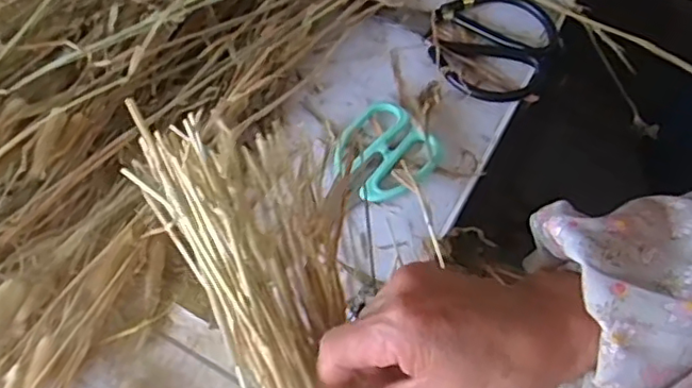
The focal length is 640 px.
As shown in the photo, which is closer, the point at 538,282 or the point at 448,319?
the point at 448,319

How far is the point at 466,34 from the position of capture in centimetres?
54.3

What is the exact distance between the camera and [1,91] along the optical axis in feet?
1.47

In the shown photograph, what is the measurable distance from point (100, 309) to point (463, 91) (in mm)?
314

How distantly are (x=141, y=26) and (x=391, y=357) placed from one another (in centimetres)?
29.7

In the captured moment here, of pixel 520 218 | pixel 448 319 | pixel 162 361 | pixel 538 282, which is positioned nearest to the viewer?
pixel 448 319

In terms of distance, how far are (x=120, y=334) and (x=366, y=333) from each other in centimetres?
21.5

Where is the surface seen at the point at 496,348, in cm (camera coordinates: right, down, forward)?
(6.8, 7.0, 29.2)

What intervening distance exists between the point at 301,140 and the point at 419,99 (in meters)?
0.10

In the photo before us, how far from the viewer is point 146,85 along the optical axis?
1.607 feet

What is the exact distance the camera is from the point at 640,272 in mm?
303

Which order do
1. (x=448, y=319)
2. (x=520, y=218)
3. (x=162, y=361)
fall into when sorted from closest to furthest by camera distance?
(x=448, y=319), (x=162, y=361), (x=520, y=218)

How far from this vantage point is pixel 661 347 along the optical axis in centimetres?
29.0

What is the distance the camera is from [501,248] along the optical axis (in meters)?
0.97

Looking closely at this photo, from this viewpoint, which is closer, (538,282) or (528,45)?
(538,282)

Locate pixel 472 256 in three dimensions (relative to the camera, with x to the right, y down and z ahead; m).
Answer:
(0.099, 0.049, 0.502)

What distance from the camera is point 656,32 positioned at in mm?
605

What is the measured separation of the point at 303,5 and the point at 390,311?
1.043 ft

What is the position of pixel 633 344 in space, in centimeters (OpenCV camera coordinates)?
(13.0, 6.8, 28.8)

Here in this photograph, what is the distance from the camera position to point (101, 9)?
485 millimetres

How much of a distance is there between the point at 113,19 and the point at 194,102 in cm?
8.1

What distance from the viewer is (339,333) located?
313 mm
